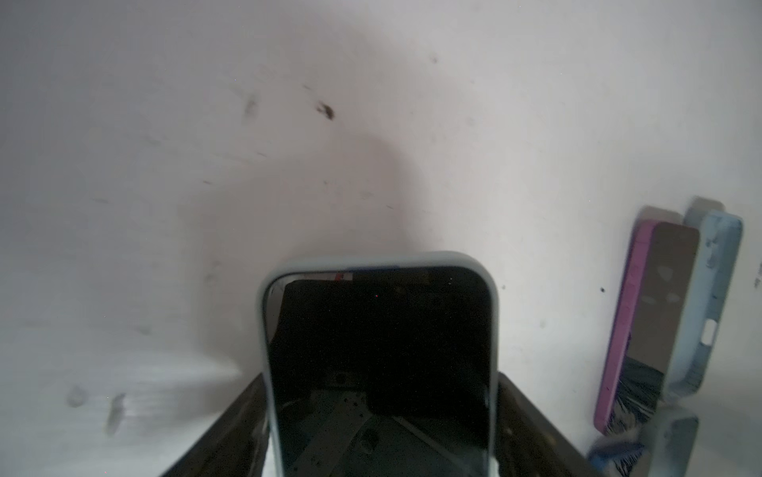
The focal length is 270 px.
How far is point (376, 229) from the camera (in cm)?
10.6
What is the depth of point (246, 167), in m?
0.086
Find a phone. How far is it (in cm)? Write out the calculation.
Pixel: (665, 244)
Edges: (619, 432), (670, 222)
Span in the image = √((670 - 619)² + (432 - 222)²) = 216 px
Real span ≈ 14.7 cm
Depth = focal length × real span / span in the image = 270 × 14.7 / 216 = 18.4 cm
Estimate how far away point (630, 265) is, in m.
0.180
